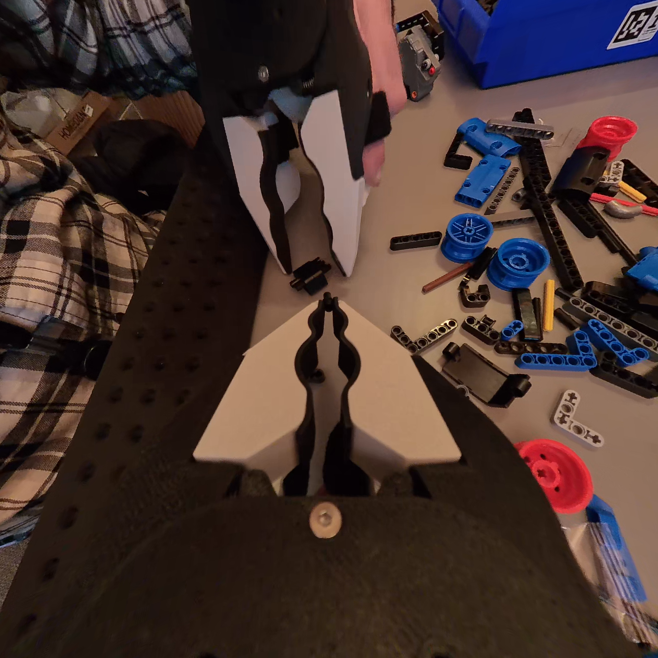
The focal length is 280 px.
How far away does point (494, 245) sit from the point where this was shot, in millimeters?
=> Depth: 212 mm.
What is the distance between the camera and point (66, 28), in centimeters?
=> Its depth is about 21.7 cm.
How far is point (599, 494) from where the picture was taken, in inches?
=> Point (599, 494) sits about 5.4 in away.
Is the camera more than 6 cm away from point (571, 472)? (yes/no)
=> yes
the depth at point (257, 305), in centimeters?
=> About 21.5 cm from the camera.
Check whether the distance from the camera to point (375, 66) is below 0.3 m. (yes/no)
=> yes
